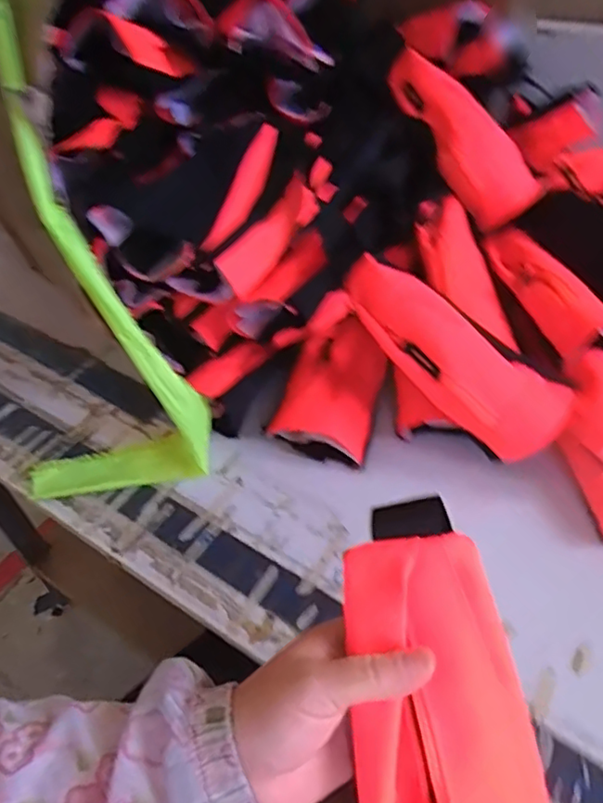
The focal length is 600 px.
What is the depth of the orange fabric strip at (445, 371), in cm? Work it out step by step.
Edge pixels: (345, 286), (556, 438)
Actual size ≈ 23.7 cm
Apparent size = √((556 − 345)² + (438 − 286)²) = 260 px
Depth = focal length × actual size ÷ apparent size = 600 × 23.7 ÷ 260 = 54.7 cm
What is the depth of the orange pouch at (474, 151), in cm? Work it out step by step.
Edge pixels: (402, 52), (519, 215)
Actual size ≈ 23.2 cm
Apparent size = √((519 − 402)² + (215 − 52)²) = 201 px
Depth = focal length × actual size ÷ apparent size = 600 × 23.2 ÷ 201 = 69.3 cm
